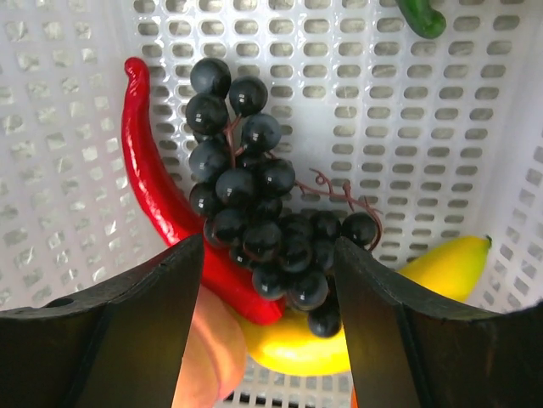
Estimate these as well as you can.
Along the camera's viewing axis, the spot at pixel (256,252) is 15 cm out.
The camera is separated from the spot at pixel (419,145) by 17 cm.
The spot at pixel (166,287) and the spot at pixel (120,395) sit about 3 cm from each other.
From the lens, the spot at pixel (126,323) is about 8 cm away.
